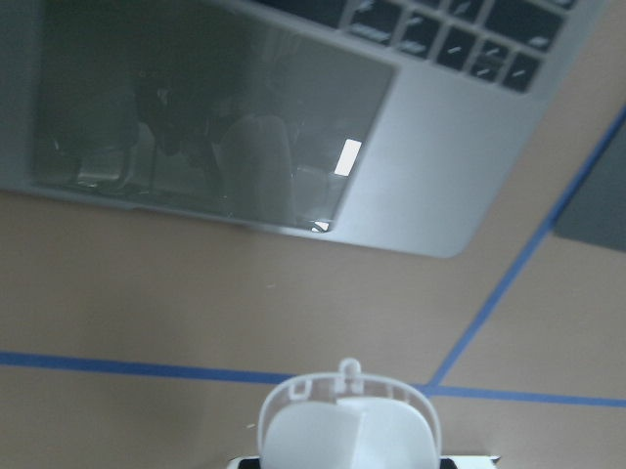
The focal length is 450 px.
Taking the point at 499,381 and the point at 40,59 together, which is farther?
the point at 499,381

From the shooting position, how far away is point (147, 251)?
0.229 meters

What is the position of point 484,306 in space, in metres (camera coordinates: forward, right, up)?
(0.309, 0.117, -0.048)

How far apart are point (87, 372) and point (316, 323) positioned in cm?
13.7

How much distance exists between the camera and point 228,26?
0.176m

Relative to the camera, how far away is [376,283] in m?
0.276

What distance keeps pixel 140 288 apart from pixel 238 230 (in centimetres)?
6.2

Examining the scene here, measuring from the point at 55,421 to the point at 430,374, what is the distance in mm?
254

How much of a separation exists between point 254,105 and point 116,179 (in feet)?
0.232

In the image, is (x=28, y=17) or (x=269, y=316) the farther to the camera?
(x=269, y=316)

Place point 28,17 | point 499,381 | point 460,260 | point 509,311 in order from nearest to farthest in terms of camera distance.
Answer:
point 28,17 → point 460,260 → point 509,311 → point 499,381

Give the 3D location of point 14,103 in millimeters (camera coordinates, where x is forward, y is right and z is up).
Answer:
(176, -116, 52)

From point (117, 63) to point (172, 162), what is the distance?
4.5 cm

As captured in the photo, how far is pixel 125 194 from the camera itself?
209mm

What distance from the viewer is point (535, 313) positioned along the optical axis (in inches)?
12.80

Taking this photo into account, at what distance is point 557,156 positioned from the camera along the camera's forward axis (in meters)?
0.252

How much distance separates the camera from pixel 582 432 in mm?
443

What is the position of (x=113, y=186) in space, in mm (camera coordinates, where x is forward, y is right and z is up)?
(205, -90, 23)

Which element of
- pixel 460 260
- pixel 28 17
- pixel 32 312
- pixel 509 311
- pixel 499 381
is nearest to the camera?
pixel 28 17

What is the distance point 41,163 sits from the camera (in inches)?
7.57

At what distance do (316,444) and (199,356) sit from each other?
15.4cm

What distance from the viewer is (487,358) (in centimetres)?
34.1

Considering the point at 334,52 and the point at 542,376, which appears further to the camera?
the point at 542,376
